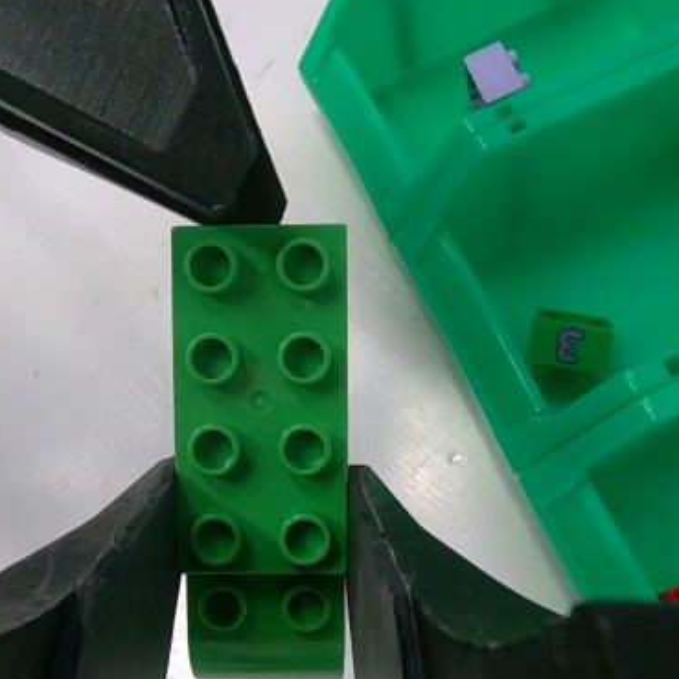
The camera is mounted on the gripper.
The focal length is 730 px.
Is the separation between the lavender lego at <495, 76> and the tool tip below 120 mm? No
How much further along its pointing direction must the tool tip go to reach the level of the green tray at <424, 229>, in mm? 169 mm
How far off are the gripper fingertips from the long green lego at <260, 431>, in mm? 23 mm
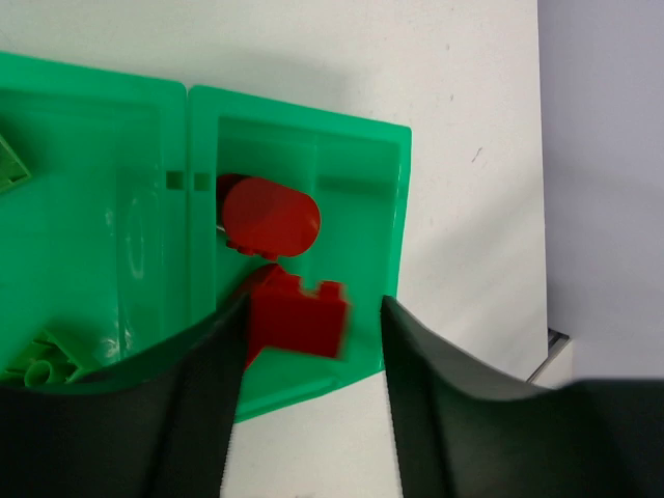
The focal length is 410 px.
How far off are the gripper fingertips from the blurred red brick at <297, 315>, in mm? 12 mm
